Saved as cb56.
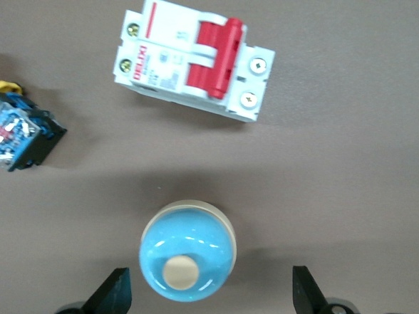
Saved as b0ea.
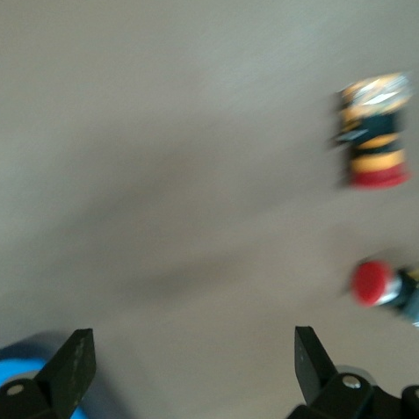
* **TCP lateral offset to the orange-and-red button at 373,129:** Right 0.12 meters.
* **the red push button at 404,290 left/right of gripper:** Right.
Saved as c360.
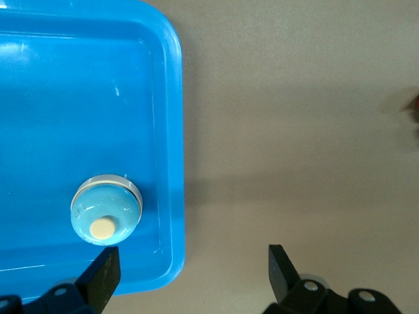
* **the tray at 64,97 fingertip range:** 0.16 meters.
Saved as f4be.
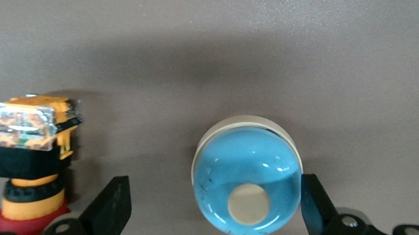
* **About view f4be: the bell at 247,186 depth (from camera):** 0.14 meters.
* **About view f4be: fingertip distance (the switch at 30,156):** 0.10 meters.
